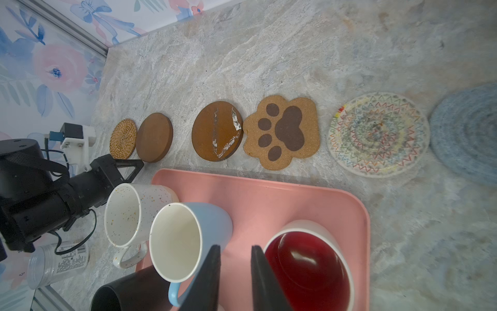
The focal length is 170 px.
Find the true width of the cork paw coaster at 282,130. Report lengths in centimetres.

12.0 cm

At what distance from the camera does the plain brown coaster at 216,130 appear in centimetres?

33.7 cm

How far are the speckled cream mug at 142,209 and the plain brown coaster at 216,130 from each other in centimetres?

17.4 cm

